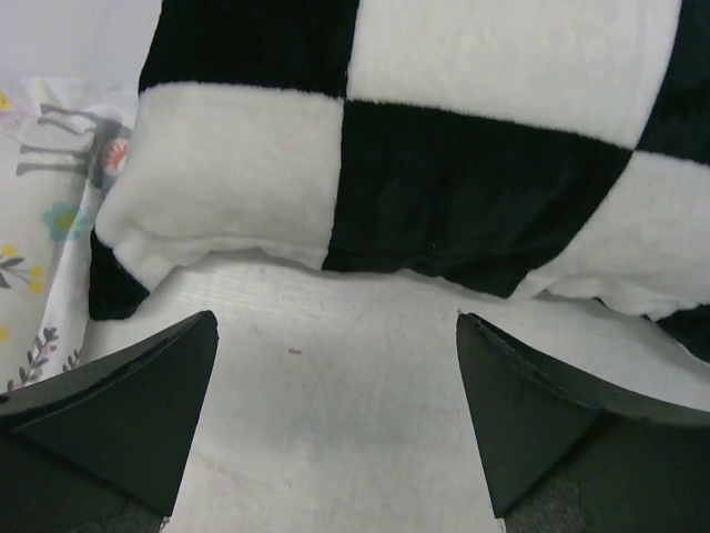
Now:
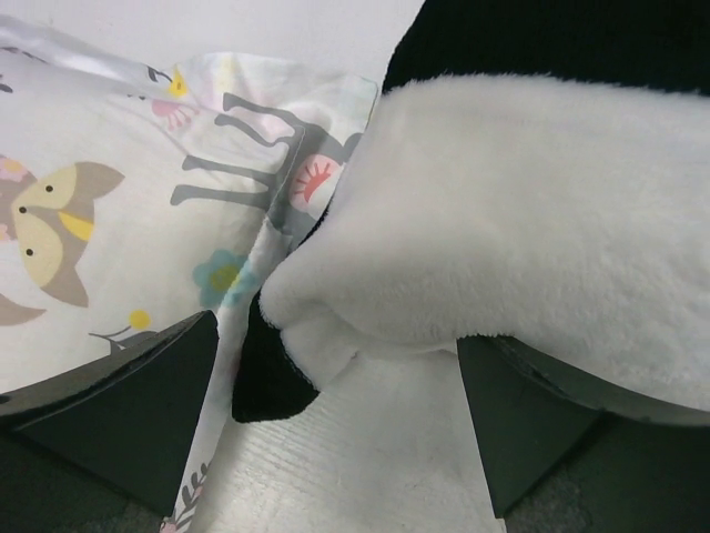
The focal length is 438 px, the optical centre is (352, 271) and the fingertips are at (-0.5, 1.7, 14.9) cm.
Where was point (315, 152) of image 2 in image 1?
[115, 137]
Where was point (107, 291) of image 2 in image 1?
out of view
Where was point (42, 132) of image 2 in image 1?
out of view
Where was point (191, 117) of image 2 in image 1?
[19, 120]
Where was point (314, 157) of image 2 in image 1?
[115, 140]
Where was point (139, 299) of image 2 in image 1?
[5, 236]
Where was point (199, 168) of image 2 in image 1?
[32, 152]
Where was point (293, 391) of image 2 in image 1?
[129, 289]
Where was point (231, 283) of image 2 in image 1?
[71, 224]
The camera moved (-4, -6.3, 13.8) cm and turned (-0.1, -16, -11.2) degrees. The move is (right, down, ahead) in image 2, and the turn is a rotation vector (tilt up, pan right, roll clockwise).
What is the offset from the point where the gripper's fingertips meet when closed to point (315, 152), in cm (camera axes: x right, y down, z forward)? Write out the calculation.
Match in image 1: (115, 137)
Lens distortion: small, but the parallax is too slight for a reliable depth
Depth by eye ~ 19.7 cm
Right of the camera = (x - centre x) * depth / focal length = (315 - 352) * 19.7 / 438 = -1.7 cm
Down from the camera = (y - centre y) * depth / focal length = (152 - 271) * 19.7 / 438 = -5.4 cm
From the fingertips = (right, down, depth) - fingertips = (-1.7, -5.4, 19.7) - (-0.5, 1.7, 14.9) = (-1.2, -7.1, 4.8) cm
Between the fingers? no
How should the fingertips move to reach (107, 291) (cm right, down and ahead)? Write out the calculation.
Match in image 1: out of view, so can't triangulate
Depth by eye ~ 15.8 cm
Right of the camera ~ -9.0 cm
Down from the camera ~ 0.7 cm
From the fingertips = (right, down, depth) - fingertips = (-9.0, 0.7, 15.8) - (-0.5, 1.7, 14.9) = (-8.5, -1.0, 0.9) cm
Between the fingers? no
